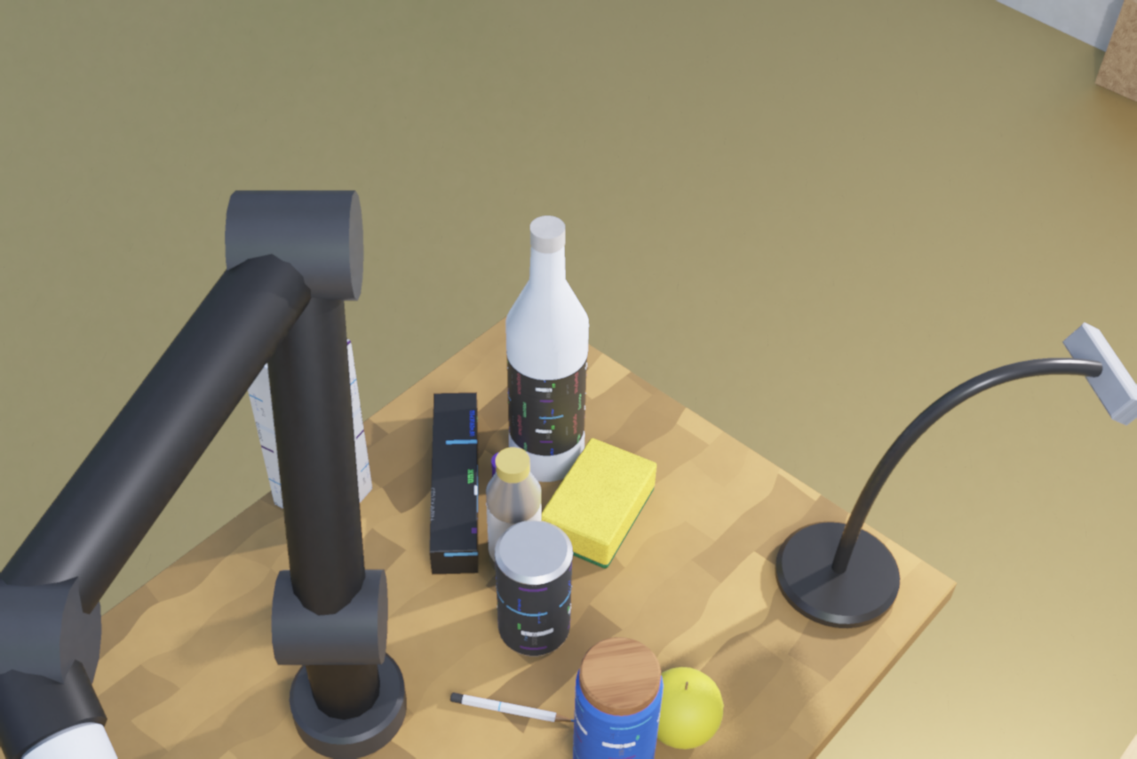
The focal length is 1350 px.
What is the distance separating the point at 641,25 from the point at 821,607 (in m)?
2.237

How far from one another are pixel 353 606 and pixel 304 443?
150mm

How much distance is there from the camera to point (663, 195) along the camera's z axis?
2.777 m

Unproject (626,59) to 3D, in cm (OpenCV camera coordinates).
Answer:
(13.4, -73.6, 310.8)

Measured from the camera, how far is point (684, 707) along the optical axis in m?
1.115

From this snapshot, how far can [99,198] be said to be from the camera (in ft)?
8.998

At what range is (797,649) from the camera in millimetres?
1224

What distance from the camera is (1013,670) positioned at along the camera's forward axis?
6.648 ft

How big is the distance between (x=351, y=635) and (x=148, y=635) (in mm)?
290

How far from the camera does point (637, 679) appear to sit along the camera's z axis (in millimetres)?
1032

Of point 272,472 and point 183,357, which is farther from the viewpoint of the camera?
point 272,472

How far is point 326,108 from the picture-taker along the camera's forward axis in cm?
296.2

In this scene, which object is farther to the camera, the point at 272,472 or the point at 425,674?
the point at 272,472

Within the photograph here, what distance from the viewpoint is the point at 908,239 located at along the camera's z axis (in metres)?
2.694

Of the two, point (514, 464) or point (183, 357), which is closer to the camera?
point (183, 357)

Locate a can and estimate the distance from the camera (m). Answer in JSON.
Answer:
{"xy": [533, 587], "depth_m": 1.130}

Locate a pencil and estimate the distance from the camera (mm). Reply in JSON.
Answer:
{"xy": [507, 707], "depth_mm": 1170}

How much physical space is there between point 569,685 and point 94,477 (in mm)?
521

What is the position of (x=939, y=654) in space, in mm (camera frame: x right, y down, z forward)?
(562, 417, 2043)
